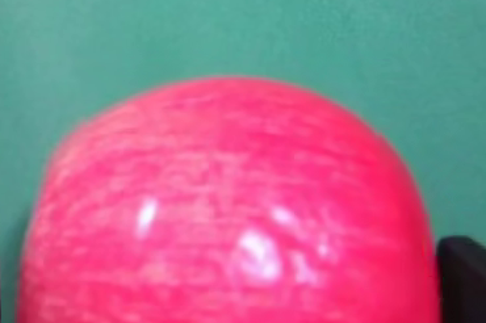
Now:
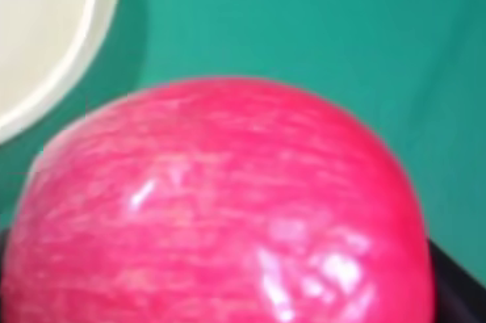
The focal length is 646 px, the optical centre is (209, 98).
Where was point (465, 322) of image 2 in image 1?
on the gripper
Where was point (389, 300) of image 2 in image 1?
moved
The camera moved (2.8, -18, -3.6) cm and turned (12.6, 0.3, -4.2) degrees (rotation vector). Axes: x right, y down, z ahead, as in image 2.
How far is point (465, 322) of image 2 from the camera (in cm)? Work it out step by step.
Same point in image 1: it moves with the camera, so can't triangulate
Estimated depth ≈ 8.8 cm
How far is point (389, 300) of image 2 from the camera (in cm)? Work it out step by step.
Same point in image 1: it moved, so can't triangulate
Estimated depth ≈ 8.4 cm
